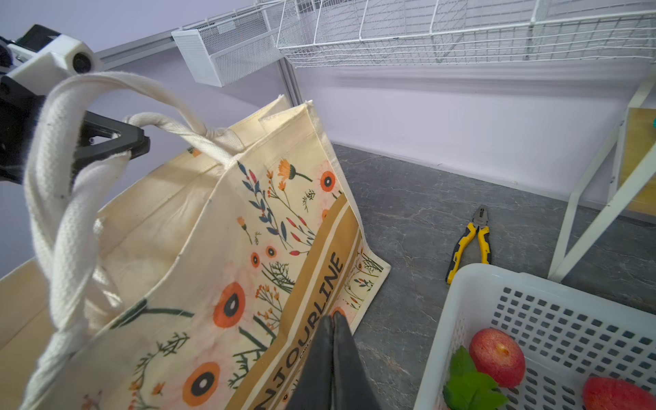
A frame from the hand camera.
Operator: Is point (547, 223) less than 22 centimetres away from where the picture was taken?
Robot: No
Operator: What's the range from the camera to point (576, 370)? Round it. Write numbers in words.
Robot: Twenty-six centimetres
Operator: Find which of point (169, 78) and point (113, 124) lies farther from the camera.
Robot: Point (169, 78)
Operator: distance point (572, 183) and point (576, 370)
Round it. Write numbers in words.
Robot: Thirty-three centimetres
